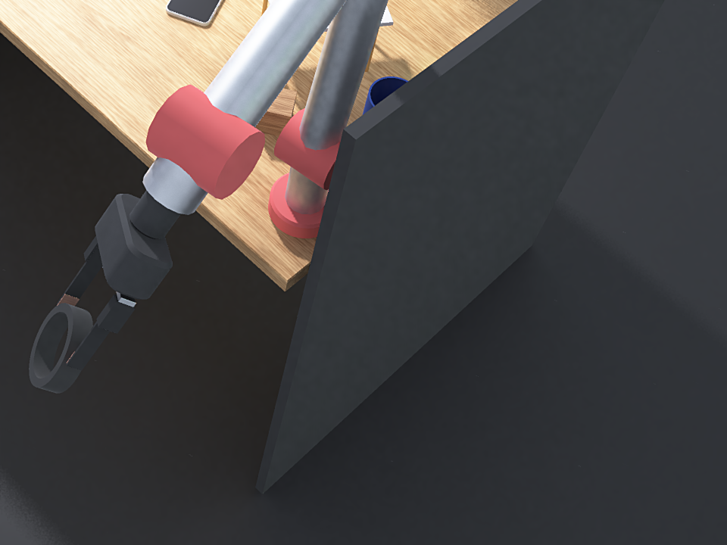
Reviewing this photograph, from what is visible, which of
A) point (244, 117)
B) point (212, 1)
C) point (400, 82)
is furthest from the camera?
point (212, 1)

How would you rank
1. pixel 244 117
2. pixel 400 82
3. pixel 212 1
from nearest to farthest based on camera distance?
pixel 244 117 < pixel 400 82 < pixel 212 1

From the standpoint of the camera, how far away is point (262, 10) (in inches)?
74.05

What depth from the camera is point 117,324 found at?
1.16m

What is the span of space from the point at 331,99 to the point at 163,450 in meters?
1.03

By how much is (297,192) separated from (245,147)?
0.53 metres

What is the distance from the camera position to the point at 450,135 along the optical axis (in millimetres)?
1569

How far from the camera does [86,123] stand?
264.2 cm

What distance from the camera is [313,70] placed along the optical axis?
1.87 metres

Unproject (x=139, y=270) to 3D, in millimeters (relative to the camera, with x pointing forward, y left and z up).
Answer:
(1132, 224, 2)

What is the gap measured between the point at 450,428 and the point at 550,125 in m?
0.72

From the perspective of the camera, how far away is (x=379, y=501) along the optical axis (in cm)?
227.2

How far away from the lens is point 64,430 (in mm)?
2238

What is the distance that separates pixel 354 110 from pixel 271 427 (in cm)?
57.8

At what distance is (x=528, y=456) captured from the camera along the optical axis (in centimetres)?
238.2

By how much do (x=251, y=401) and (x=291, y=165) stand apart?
2.860ft

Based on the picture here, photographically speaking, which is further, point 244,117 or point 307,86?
point 307,86

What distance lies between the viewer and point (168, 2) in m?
1.89

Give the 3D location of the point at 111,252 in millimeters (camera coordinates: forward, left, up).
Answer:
(1152, 257, 20)

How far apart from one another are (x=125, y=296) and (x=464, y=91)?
22.29 inches

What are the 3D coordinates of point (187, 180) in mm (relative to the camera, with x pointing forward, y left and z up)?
(1119, 174, 91)

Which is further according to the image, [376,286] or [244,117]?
[376,286]

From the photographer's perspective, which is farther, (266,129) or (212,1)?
(212,1)
